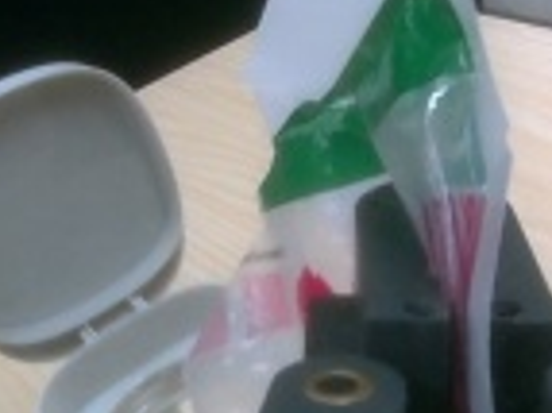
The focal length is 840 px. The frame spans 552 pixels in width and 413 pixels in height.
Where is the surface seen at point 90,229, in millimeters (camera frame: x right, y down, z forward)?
(-54, 7, 256)

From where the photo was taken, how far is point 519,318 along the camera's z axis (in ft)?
0.255

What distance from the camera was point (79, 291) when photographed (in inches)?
10.19

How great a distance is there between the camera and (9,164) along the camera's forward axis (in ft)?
0.774

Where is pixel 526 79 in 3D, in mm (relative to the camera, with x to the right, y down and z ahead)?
(163, -82, 530)

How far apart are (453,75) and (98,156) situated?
0.566ft

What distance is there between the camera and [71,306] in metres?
0.259

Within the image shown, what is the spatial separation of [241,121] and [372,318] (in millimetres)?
501

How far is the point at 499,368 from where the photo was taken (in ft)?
0.254

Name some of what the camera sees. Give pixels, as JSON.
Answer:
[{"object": "bag", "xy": [391, 94]}]

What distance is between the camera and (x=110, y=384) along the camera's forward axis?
255 mm

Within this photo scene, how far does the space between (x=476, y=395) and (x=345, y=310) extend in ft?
0.055

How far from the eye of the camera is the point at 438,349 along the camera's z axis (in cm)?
7.8

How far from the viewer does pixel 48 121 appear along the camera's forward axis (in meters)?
0.238
